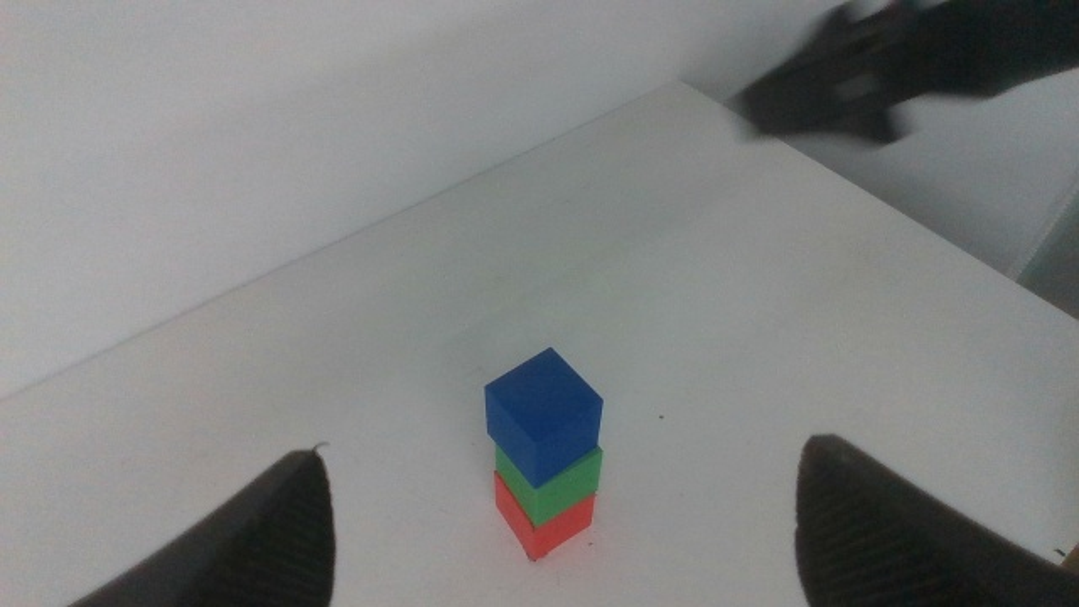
1. Please identify which of the blue cube and the white slab @ (762, 312) is nearest the camera.
blue cube
2. The blue cube — how wide is it in reality? In cm, please. Number only.
6.5
